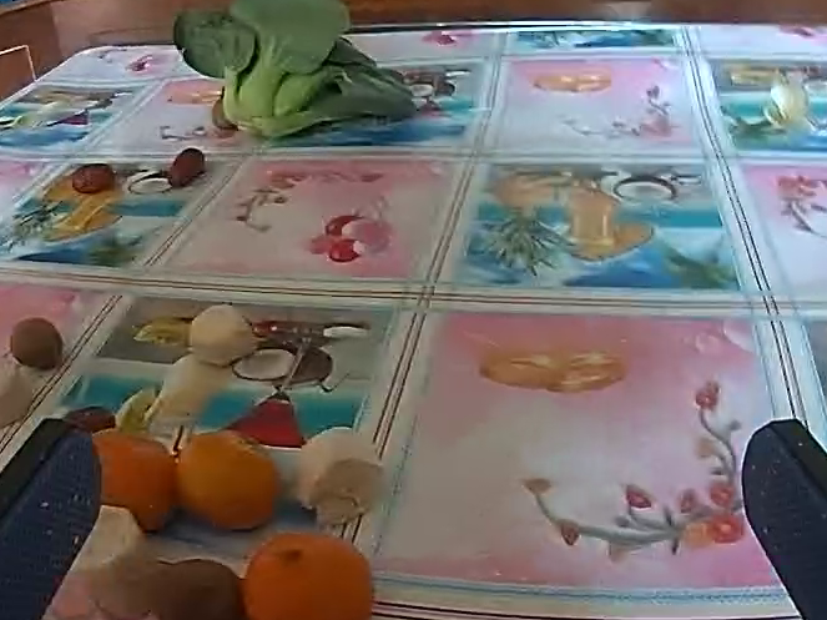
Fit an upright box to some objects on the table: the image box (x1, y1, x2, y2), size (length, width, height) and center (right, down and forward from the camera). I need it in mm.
1. orange fruit: [176, 429, 281, 530], [30, 20, 27], [-54, 57, 225] mm

